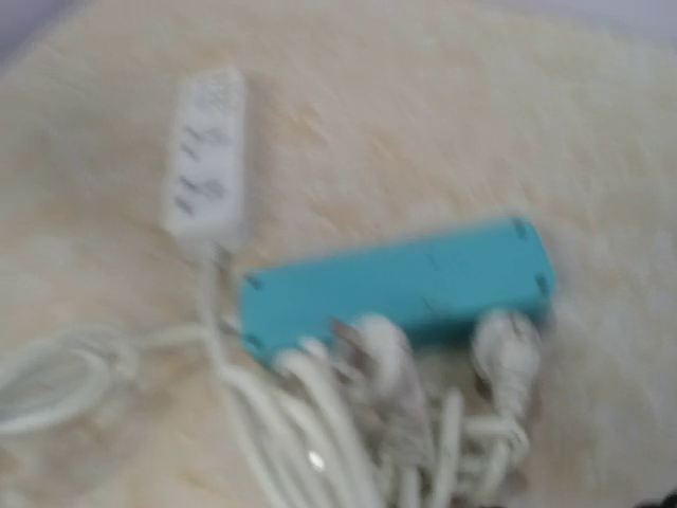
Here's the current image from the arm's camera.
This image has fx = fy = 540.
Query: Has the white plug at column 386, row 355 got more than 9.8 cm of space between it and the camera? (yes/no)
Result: Yes
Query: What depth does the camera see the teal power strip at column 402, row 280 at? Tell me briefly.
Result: About 26.7 cm from the camera.
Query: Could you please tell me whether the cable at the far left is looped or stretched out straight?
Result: The cable at the far left is looped.
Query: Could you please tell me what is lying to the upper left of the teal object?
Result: A white power strip is lying to the upper left of the teal object.
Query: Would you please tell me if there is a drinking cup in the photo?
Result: No, there is no drinking cup in the photo.
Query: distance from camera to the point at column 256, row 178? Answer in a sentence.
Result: That's 37.3 cm.
